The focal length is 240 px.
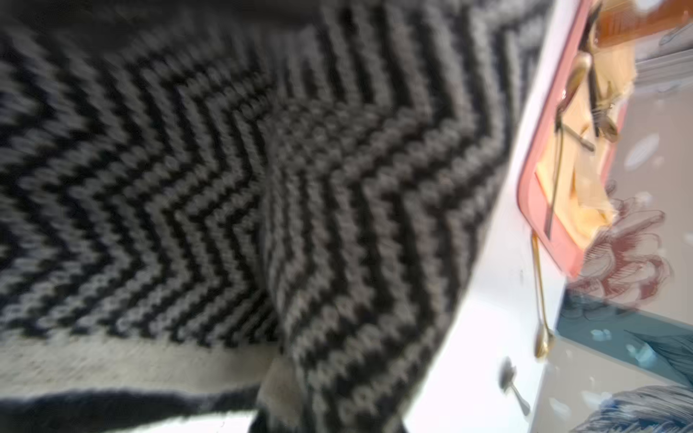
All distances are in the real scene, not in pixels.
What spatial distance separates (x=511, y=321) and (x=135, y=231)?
382 mm

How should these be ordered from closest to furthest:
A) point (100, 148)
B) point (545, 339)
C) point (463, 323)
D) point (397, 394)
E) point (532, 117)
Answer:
point (397, 394), point (100, 148), point (463, 323), point (532, 117), point (545, 339)

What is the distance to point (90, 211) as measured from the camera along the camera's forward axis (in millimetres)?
77

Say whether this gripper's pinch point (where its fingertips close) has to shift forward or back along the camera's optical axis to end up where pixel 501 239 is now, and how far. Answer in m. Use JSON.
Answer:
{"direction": "forward", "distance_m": 0.172}

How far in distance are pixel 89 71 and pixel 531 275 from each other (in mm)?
431

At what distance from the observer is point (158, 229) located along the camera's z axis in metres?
0.088

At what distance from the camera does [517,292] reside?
0.307 metres

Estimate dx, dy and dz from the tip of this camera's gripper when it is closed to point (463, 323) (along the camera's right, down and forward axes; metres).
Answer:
(0.117, 0.051, 0.148)

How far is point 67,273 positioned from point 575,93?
1.564 ft

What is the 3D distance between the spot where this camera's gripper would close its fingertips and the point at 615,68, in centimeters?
59.5

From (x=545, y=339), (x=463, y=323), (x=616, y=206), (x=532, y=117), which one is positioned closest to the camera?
(x=463, y=323)

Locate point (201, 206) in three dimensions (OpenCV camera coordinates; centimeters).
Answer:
(-5.5, -0.3, 9.3)

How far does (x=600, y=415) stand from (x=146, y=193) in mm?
693

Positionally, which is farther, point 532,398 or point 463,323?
point 532,398

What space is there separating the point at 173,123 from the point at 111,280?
2.12 inches

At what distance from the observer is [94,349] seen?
79 mm

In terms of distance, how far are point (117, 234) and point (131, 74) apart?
49 mm

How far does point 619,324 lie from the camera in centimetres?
43.1

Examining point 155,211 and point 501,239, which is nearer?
point 155,211

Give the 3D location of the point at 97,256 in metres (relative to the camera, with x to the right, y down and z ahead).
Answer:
(-0.082, 0.013, 0.079)

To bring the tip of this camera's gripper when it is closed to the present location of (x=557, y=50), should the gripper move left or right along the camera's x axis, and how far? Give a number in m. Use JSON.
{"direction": "right", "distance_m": 0.252}

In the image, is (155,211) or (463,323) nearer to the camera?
(155,211)

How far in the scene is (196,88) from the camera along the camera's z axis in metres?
0.086

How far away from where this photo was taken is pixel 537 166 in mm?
280

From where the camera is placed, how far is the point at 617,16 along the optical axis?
340mm

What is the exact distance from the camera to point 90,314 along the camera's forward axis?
0.259 ft

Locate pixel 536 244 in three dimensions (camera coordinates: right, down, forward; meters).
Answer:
(0.255, 0.037, 0.324)
